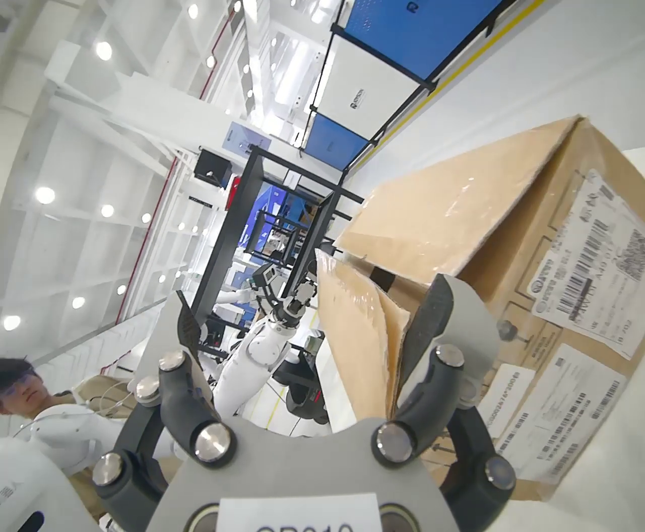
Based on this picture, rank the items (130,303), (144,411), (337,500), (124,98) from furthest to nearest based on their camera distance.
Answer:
(130,303) > (124,98) > (144,411) > (337,500)

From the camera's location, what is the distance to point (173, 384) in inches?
2.89

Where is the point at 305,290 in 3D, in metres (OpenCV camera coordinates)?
(-0.026, 0.053, 0.557)

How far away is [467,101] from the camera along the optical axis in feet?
5.292

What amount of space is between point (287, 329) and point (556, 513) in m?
0.500

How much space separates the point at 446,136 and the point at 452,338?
2134mm

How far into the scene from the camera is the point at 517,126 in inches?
44.50

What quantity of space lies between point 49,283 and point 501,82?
5.858 meters

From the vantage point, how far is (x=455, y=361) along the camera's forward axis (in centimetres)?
7.3

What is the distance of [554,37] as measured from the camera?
3.399 ft

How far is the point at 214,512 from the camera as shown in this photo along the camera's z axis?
0.181 feet

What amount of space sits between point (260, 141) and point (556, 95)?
11.131ft

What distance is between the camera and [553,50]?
102.6cm

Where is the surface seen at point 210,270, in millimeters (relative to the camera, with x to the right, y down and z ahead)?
(-377, 10, 861)

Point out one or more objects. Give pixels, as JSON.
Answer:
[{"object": "box", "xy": [553, 281]}]

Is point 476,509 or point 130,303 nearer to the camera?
point 476,509

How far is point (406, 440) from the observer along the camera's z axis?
0.193 feet

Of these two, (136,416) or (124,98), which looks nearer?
(136,416)
